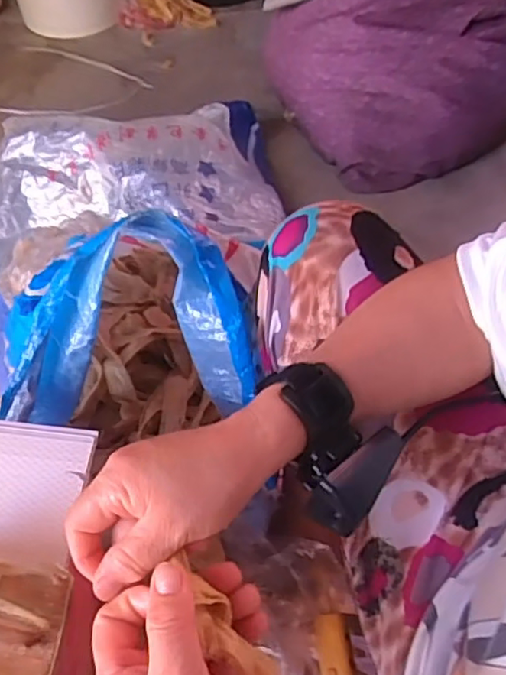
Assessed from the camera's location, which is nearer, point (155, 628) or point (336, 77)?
point (155, 628)

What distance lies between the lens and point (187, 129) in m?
0.979

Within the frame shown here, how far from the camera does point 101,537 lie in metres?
0.314

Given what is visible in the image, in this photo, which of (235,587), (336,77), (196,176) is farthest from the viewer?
(336,77)

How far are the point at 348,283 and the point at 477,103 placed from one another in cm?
81.0

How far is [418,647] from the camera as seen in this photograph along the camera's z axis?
15.45 inches

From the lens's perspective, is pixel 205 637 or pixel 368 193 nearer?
pixel 205 637

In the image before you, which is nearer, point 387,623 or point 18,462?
point 18,462

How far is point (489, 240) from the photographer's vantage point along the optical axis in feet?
1.287

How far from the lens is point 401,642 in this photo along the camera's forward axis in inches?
17.53

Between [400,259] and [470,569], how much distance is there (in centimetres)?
21.8

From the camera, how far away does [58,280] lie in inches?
19.68

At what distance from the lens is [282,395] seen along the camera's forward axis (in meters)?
0.339

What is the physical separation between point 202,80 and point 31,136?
17.29 inches

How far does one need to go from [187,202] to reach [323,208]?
472 millimetres

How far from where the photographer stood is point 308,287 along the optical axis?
45.7cm

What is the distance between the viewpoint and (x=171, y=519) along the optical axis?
0.993ft

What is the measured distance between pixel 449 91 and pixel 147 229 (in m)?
0.802

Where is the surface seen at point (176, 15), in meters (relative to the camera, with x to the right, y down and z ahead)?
(-0.177, -0.716, 1.394)

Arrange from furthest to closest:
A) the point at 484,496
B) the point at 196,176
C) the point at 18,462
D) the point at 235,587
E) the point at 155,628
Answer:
the point at 196,176, the point at 484,496, the point at 18,462, the point at 235,587, the point at 155,628

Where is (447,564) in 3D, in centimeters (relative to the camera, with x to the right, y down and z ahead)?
(13.4, 16.1, 44.2)

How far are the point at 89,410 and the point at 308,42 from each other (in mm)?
757

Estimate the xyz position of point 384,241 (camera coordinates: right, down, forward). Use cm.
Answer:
(9.5, -7.0, 47.3)
